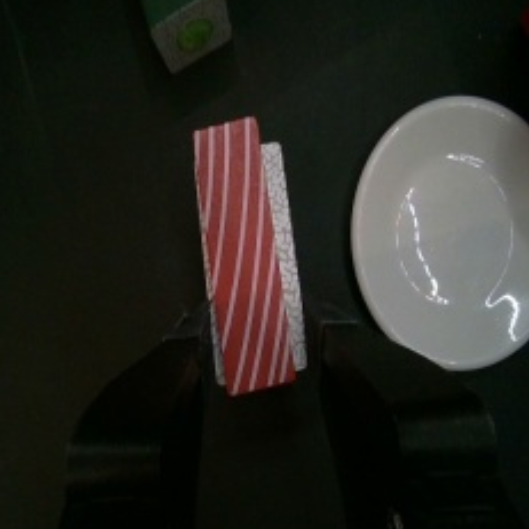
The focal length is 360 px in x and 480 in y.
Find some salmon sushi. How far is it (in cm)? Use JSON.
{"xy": [243, 257], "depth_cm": 13.0}
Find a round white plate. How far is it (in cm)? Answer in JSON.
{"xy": [454, 225], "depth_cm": 17.2}
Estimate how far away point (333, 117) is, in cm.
18.4
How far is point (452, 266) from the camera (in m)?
0.171
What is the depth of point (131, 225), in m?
0.195
